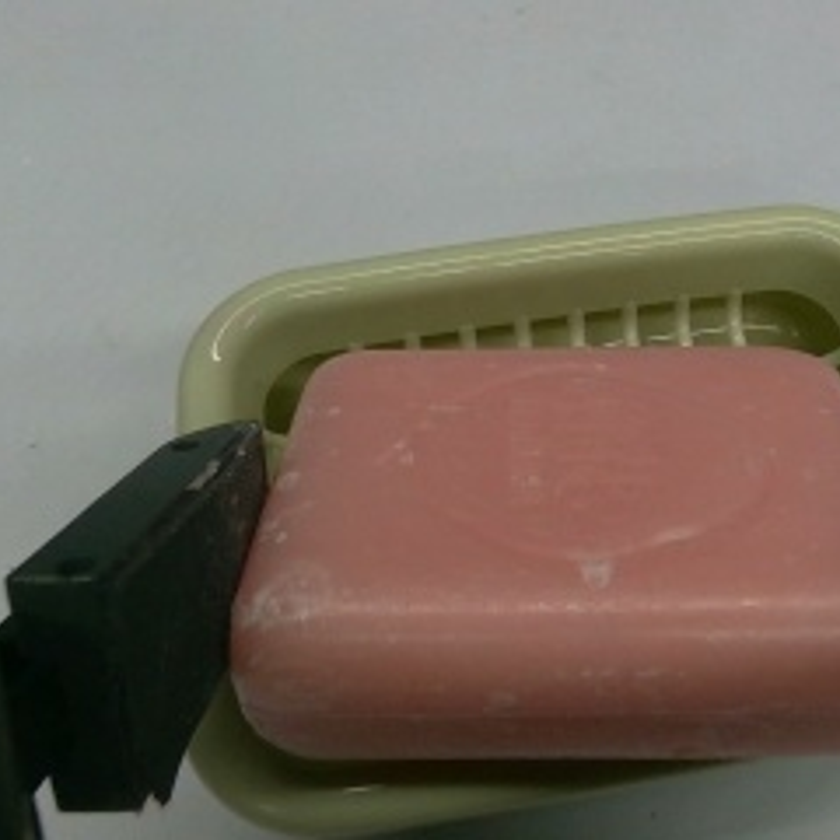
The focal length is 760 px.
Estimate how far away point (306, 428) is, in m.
0.088
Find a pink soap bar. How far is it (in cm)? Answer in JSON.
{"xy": [593, 565], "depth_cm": 7.4}
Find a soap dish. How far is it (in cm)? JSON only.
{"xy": [757, 278], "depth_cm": 13.5}
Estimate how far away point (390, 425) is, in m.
0.087
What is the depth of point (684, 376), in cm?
9.1
